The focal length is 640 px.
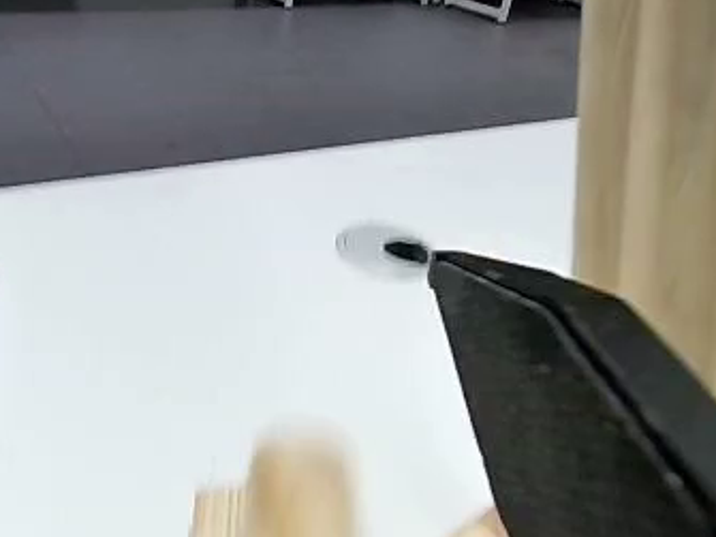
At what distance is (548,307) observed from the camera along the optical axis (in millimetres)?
73

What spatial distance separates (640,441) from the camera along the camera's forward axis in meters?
0.059

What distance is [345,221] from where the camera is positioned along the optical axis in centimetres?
47.8

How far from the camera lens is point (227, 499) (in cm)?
24.2

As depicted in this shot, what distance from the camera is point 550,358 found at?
0.070m

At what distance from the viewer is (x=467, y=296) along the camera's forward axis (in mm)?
90

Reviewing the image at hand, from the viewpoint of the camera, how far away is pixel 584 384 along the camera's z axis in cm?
6.5

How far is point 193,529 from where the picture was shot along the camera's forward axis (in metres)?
0.228

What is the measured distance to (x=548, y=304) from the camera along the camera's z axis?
0.073 metres
